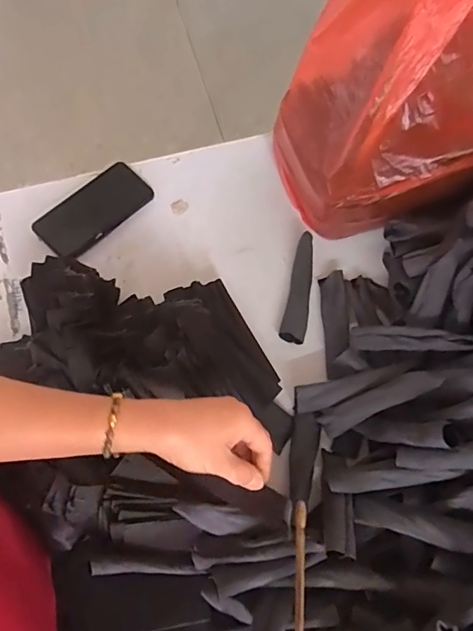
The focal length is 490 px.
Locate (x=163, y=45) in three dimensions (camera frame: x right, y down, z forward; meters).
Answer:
(-0.291, -1.051, 2.099)

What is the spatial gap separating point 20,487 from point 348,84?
59.5 centimetres

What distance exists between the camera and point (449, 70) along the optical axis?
2.021 ft

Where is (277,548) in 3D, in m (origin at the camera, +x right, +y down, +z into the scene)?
(0.043, 0.249, 0.496)

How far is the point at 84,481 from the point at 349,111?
50.7 cm

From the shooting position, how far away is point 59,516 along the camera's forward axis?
1.706 feet

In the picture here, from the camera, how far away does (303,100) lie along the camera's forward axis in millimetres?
661

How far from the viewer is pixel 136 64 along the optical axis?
2.11 m

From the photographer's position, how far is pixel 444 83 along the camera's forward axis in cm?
61.7

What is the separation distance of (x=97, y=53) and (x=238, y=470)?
2.13 metres

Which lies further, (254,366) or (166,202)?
(166,202)

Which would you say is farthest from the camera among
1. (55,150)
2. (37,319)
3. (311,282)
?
(55,150)

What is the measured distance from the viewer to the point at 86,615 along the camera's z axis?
0.51m

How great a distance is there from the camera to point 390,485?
0.51 metres

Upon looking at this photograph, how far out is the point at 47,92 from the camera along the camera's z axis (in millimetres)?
1975

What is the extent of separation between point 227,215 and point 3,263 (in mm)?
321

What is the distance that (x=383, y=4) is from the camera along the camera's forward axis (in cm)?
55.7

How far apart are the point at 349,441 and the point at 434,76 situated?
0.45 metres

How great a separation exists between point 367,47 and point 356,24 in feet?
0.09

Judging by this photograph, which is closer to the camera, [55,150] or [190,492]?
[190,492]

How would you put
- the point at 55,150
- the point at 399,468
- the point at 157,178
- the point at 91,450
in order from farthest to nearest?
the point at 55,150, the point at 157,178, the point at 399,468, the point at 91,450

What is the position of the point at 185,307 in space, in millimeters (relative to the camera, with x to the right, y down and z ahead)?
(-63, -5, 615)

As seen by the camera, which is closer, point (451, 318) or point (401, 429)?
point (401, 429)
